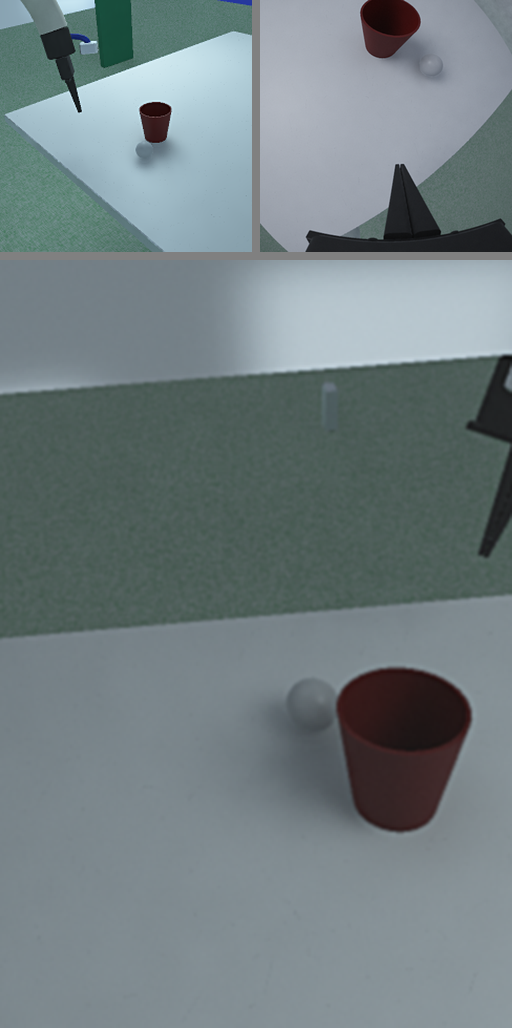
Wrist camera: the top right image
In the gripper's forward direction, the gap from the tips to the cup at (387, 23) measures 11 centimeters.
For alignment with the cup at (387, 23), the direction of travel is left.
